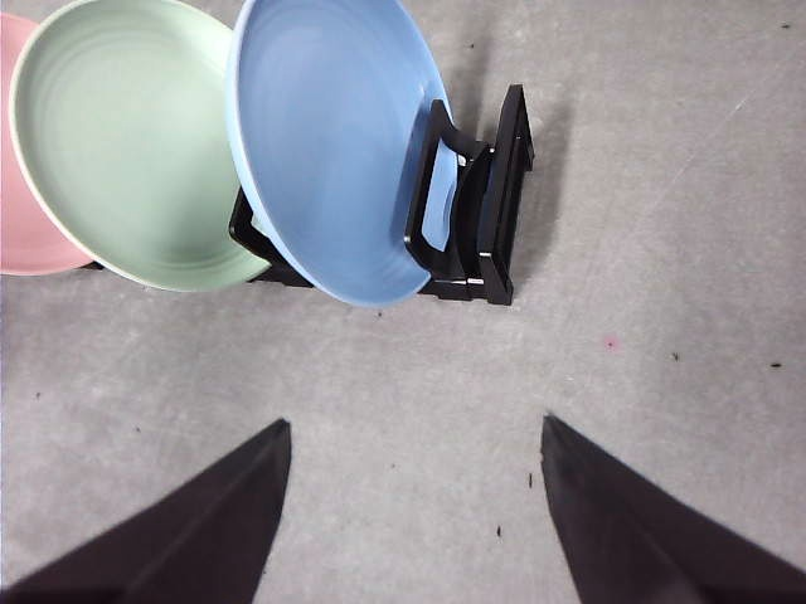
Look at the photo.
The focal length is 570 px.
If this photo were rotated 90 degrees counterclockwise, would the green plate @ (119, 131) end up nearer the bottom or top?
Bottom.
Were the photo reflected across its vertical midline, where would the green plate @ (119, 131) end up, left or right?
Right.
